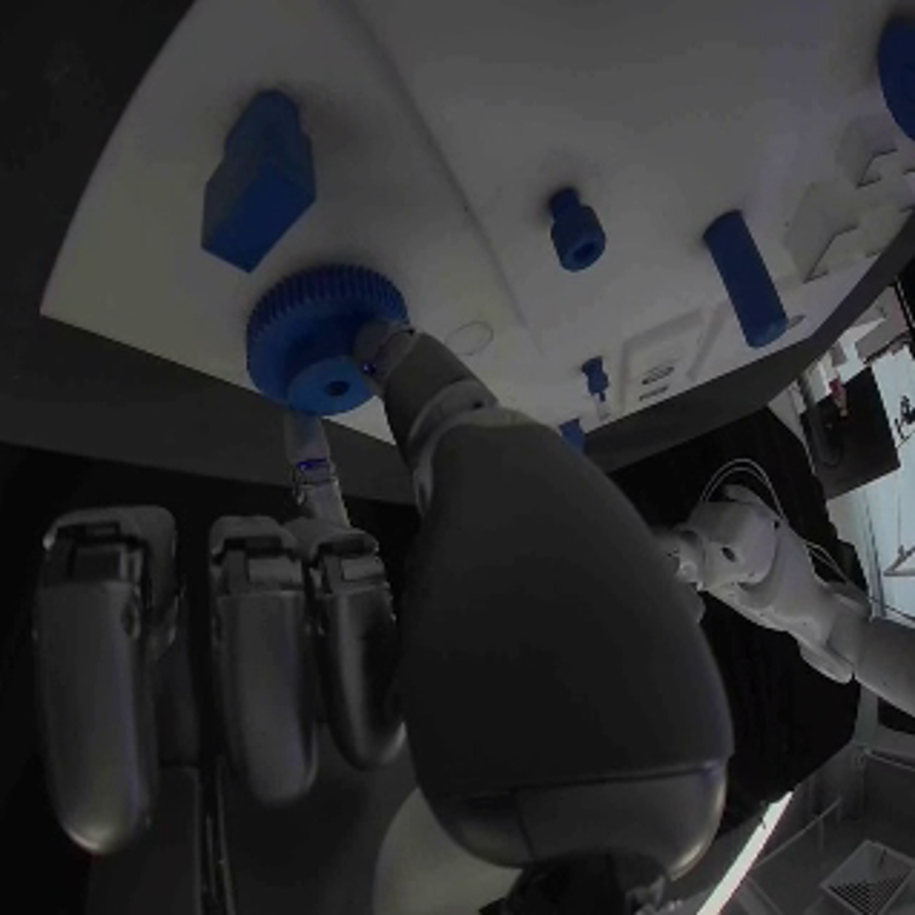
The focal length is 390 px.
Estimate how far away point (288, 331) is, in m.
0.12
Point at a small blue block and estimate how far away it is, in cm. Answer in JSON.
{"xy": [265, 179], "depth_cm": 5.5}
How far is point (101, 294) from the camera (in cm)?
9.1
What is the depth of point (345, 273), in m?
0.11
